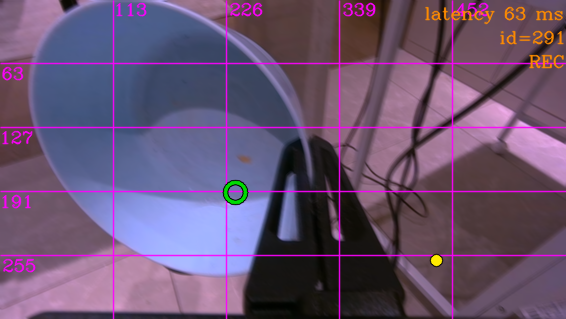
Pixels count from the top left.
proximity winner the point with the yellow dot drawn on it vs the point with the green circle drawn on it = point with the green circle drawn on it
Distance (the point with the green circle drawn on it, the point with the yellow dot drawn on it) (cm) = 84
